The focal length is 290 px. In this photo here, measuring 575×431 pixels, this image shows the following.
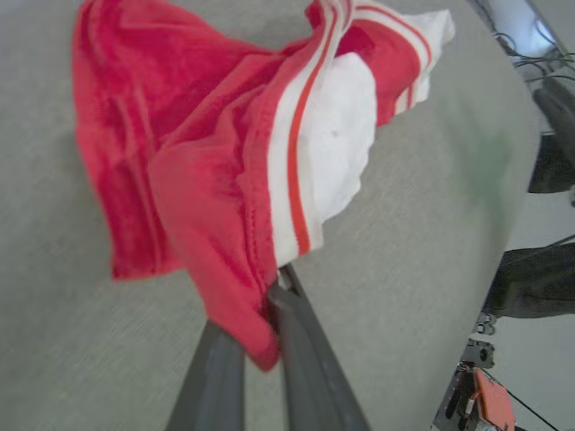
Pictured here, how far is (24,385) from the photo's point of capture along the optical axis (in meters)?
0.14

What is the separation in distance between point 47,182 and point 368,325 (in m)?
0.26

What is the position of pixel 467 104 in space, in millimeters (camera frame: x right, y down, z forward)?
(245, -152, 414)

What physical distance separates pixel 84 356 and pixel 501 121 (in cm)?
57.4

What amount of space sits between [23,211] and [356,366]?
26.5 cm

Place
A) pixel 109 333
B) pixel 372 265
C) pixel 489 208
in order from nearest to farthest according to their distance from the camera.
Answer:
pixel 109 333 → pixel 372 265 → pixel 489 208

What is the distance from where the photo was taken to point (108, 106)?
18.9 centimetres

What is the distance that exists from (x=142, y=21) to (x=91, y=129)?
9.4 cm

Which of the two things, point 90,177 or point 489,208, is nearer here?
point 90,177

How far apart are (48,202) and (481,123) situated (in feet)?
1.65

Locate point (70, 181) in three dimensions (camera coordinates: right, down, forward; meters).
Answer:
(-0.139, -0.022, 0.176)

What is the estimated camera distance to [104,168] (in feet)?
0.58

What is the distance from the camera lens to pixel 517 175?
0.45 metres

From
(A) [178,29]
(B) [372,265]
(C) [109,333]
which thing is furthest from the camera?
(B) [372,265]

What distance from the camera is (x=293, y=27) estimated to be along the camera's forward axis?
0.29 metres

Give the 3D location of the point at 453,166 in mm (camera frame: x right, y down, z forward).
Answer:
(196, -58, 364)

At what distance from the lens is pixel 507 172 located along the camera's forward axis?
439 millimetres

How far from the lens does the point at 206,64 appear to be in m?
0.22

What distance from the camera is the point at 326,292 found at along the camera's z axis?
0.790 feet

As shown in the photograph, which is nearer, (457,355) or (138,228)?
(138,228)

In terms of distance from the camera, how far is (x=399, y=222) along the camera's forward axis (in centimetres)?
29.8

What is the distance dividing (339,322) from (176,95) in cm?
21.6
